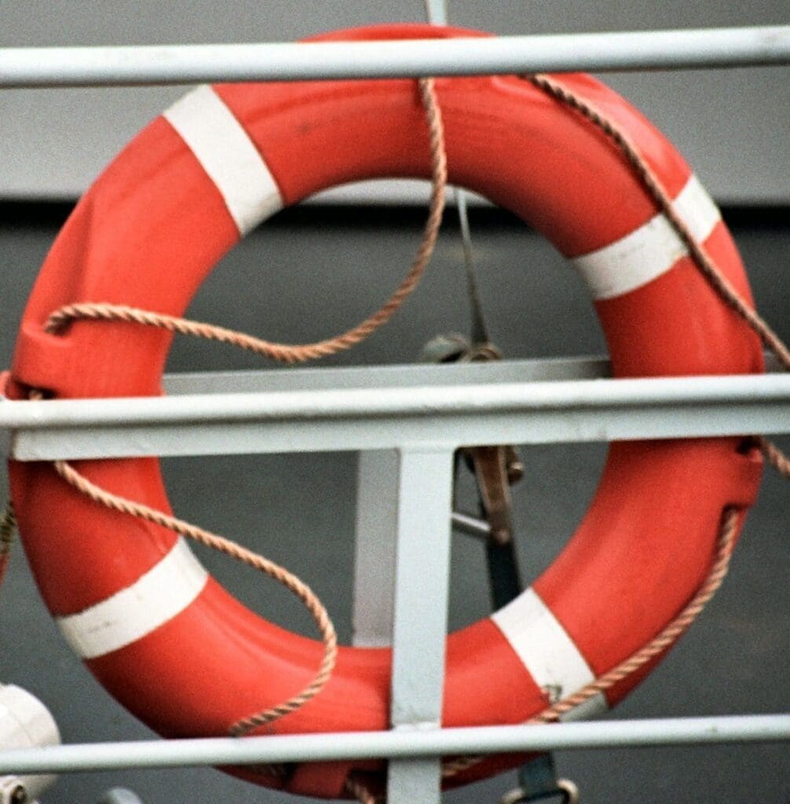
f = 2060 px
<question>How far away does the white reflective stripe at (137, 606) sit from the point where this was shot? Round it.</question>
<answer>Its depth is about 196 cm.</answer>
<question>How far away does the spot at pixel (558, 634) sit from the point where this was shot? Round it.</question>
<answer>Its depth is about 203 cm.</answer>
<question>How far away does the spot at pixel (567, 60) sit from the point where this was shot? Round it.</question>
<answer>Its depth is about 180 cm.</answer>
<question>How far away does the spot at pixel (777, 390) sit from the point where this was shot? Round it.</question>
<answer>Its depth is about 188 cm.</answer>
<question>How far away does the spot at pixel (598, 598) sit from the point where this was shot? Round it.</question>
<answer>Its depth is about 203 cm.</answer>
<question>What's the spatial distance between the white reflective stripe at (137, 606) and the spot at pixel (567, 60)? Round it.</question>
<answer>It's about 65 cm.</answer>
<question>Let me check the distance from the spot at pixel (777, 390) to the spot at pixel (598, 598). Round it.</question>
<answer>They're about 30 cm apart.</answer>
